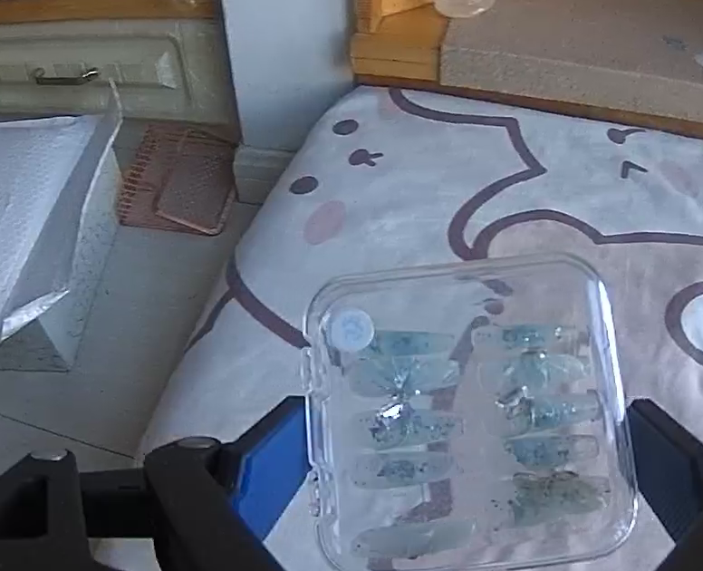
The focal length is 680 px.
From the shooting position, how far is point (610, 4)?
2.033ft

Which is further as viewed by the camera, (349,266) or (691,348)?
(349,266)

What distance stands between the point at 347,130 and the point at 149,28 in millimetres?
293

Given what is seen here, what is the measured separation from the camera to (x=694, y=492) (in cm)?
10.1

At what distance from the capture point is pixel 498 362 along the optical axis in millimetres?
141

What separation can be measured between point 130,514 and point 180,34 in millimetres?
696

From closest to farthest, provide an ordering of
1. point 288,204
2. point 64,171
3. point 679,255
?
point 679,255, point 288,204, point 64,171

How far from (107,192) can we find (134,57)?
0.161 metres

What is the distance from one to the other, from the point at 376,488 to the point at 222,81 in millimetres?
672

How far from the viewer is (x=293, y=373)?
422 mm

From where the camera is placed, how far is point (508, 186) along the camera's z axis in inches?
20.67

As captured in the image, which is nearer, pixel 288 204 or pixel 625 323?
pixel 625 323

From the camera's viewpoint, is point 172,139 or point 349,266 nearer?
point 349,266

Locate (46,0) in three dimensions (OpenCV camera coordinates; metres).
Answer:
(-0.372, -0.322, 0.689)

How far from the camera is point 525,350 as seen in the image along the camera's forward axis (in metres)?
0.141

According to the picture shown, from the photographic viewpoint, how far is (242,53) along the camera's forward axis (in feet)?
2.141

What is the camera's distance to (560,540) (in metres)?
0.126

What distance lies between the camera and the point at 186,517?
0.083 metres

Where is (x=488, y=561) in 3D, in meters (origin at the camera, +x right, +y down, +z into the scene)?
(0.026, 0.057, 0.129)

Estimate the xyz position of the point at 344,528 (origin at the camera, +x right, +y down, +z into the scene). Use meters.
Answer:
(-0.003, 0.051, 0.137)

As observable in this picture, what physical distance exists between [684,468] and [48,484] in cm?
10.4

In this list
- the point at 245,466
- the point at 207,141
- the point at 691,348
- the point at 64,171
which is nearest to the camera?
the point at 245,466

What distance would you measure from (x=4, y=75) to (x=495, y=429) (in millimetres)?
903
